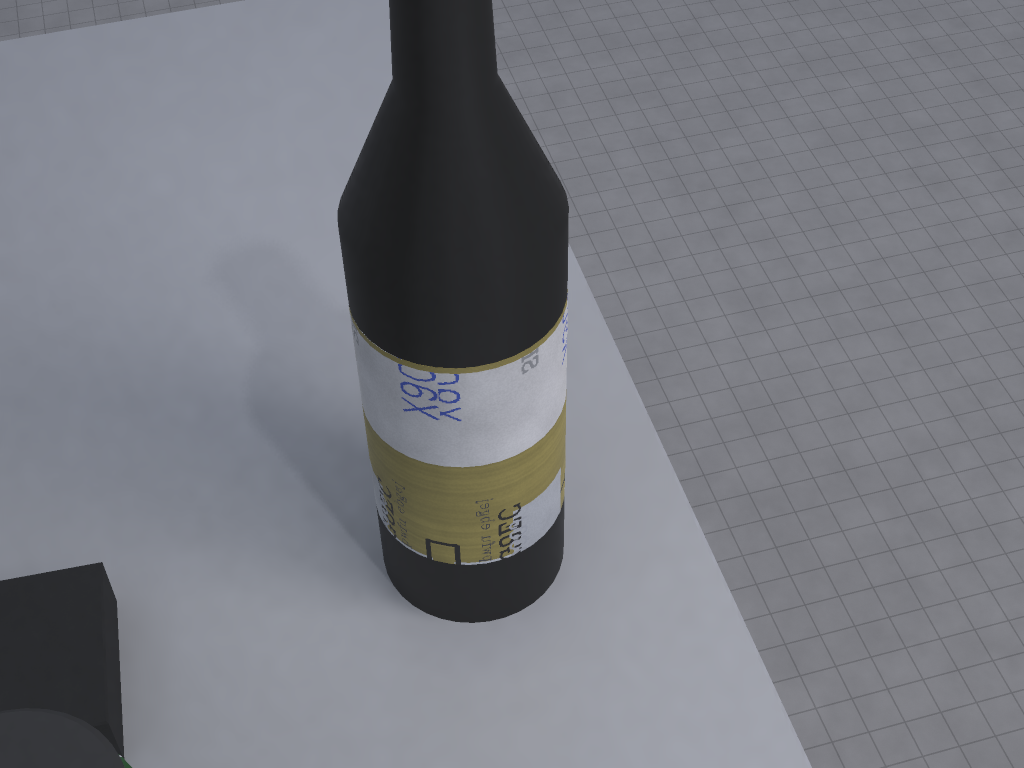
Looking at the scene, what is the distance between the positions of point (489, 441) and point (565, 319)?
0.05 m

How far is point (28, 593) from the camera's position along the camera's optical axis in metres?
0.58

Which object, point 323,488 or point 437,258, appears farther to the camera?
point 323,488

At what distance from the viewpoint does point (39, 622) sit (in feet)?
1.86

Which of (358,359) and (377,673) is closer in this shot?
(358,359)

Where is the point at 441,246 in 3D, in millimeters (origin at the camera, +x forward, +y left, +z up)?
(455, 22, 42)

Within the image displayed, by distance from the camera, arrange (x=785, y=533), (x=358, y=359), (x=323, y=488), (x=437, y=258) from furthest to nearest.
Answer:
(x=785, y=533)
(x=323, y=488)
(x=358, y=359)
(x=437, y=258)

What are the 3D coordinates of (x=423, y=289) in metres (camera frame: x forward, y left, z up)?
(0.462, 0.028, 0.029)

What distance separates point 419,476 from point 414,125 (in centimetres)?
14.4

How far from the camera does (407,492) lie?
54.5cm

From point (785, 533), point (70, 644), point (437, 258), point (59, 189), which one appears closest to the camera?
point (437, 258)

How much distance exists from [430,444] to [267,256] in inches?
10.36

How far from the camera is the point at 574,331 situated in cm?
70.8

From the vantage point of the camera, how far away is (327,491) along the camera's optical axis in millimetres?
644

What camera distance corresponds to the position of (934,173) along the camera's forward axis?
6.146 ft

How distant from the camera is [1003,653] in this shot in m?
1.40

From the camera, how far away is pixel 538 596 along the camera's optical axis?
60.3 cm

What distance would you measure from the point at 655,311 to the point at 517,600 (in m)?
1.15

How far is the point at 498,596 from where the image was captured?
23.09 inches

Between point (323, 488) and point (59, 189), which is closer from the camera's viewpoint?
point (323, 488)

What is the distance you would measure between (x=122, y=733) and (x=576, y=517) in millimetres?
204

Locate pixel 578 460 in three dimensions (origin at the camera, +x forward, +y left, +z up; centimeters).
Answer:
(65.4, -2.9, -3.4)

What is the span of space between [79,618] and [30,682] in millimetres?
31
